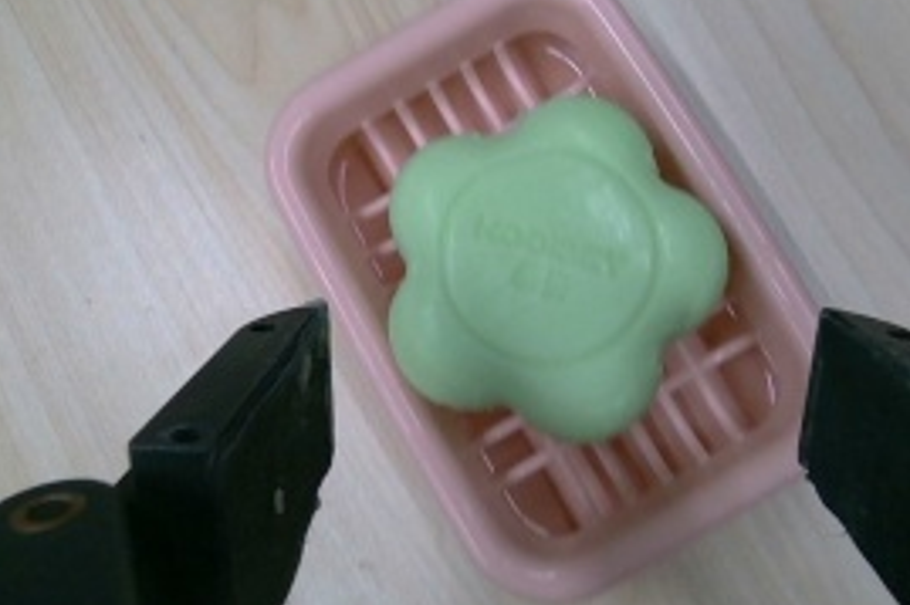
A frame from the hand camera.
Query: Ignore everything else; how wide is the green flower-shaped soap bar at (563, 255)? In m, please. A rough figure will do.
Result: 0.06 meters
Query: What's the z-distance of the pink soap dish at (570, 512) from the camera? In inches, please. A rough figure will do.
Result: The depth is 6 inches.
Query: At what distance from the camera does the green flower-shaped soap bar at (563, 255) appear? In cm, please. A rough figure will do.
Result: About 13 centimeters.
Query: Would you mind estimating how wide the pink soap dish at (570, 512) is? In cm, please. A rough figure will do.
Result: Around 8 centimeters, I'd say.
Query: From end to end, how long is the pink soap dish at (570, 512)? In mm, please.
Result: It measures roughly 119 millimeters.
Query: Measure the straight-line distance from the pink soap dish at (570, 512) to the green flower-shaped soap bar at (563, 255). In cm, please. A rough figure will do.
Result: Around 6 centimeters.
